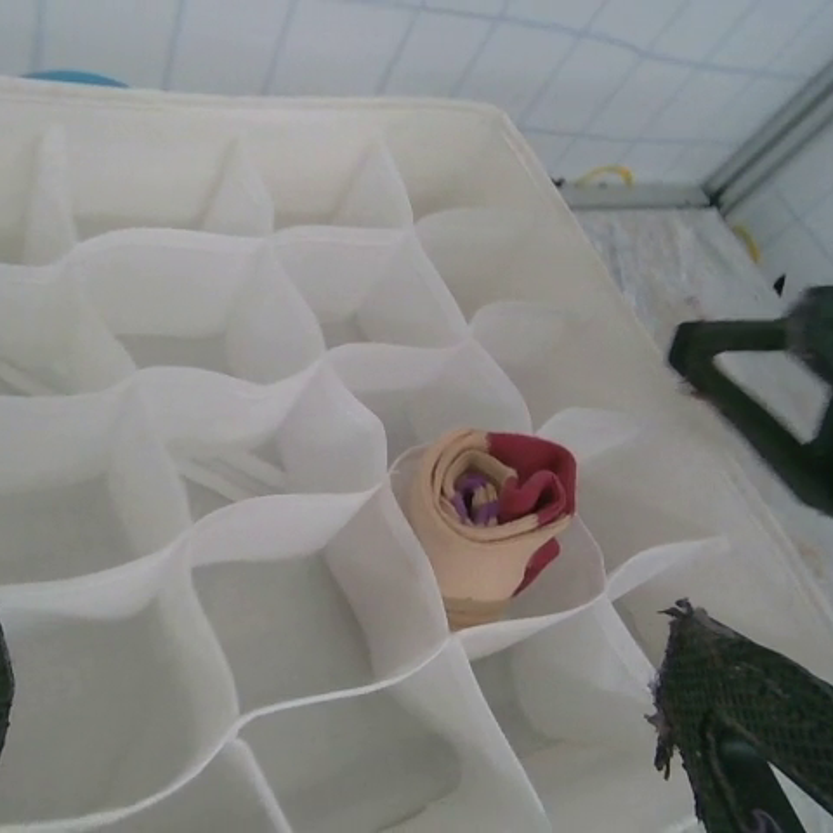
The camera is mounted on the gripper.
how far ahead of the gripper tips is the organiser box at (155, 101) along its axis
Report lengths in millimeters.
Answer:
255mm
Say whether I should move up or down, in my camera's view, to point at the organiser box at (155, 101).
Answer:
up
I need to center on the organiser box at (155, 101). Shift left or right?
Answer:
left
